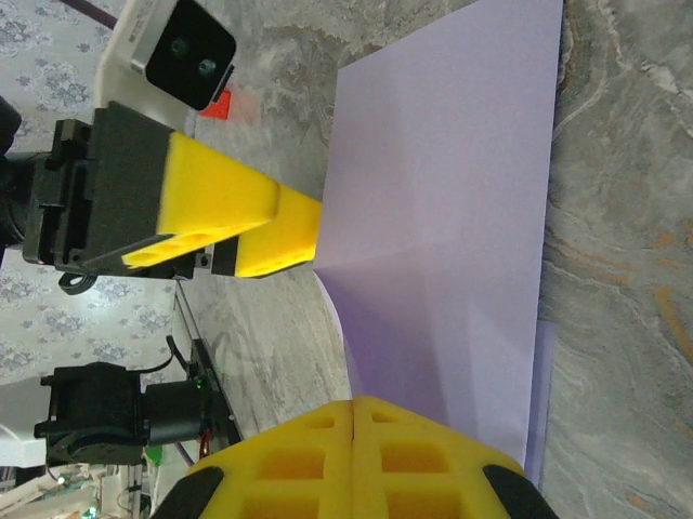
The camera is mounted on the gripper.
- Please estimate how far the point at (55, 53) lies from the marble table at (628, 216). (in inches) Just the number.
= 26.6
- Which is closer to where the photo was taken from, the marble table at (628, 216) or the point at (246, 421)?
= marble table at (628, 216)
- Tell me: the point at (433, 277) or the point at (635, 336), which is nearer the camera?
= point at (635, 336)
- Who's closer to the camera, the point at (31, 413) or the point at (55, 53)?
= point at (31, 413)
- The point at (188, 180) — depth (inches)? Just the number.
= 5.4
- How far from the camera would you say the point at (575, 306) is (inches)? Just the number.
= 4.4
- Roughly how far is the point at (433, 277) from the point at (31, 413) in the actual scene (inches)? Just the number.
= 15.3
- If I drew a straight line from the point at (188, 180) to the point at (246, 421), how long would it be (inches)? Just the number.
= 11.1
